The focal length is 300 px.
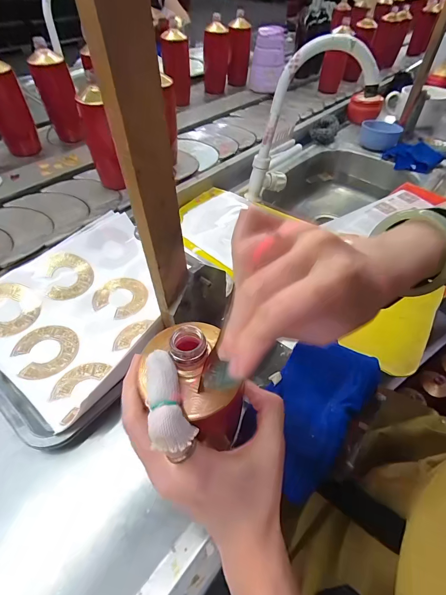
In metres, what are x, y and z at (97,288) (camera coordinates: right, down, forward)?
(-0.207, -0.015, 0.488)

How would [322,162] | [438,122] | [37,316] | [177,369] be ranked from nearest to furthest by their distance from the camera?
[177,369]
[37,316]
[322,162]
[438,122]

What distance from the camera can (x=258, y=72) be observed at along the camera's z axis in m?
1.017

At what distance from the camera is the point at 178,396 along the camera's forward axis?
19.0cm

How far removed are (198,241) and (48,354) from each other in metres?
0.314

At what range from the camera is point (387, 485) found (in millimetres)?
347

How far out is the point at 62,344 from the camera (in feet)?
1.371

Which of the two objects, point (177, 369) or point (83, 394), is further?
point (83, 394)

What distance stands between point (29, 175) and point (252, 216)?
26.44 inches

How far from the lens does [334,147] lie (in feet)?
2.906

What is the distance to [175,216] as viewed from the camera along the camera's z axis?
28.9 cm

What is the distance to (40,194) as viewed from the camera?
0.624 meters

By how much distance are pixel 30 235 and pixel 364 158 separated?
88.9 centimetres

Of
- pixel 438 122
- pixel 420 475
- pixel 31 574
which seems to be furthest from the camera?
pixel 438 122

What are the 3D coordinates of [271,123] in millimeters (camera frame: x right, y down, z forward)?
(94, -335, 572)

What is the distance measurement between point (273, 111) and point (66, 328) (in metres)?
0.525

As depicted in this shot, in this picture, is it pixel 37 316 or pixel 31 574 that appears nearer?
pixel 31 574

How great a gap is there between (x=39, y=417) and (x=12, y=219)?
41.5 cm

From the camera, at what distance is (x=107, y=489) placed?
31.3 centimetres

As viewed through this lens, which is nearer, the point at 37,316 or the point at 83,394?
the point at 83,394

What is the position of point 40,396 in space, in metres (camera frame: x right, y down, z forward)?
(-0.226, 0.123, 0.368)

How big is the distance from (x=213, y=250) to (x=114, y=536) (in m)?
0.427

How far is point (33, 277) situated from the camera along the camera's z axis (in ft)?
1.531
